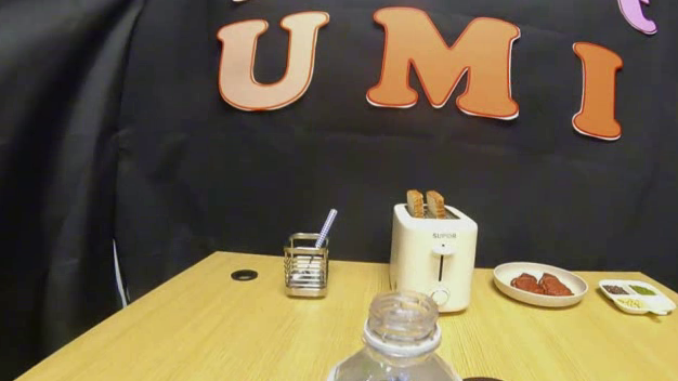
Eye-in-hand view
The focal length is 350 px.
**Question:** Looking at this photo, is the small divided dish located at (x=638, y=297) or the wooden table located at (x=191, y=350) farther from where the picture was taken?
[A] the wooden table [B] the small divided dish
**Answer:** [B] the small divided dish

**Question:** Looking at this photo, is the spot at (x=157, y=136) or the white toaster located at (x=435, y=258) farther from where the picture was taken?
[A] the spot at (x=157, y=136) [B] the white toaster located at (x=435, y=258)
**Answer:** [A] the spot at (x=157, y=136)

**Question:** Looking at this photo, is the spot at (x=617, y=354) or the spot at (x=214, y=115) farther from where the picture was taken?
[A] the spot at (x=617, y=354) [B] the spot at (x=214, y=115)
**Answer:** [B] the spot at (x=214, y=115)

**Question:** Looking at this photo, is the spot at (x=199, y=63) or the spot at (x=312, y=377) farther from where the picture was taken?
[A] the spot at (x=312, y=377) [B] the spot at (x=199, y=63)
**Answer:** [B] the spot at (x=199, y=63)

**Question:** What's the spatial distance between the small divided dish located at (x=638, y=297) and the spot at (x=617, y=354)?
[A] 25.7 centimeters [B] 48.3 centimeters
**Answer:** [A] 25.7 centimeters

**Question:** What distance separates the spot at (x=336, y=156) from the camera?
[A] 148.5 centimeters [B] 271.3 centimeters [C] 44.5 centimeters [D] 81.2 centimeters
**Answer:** [D] 81.2 centimeters

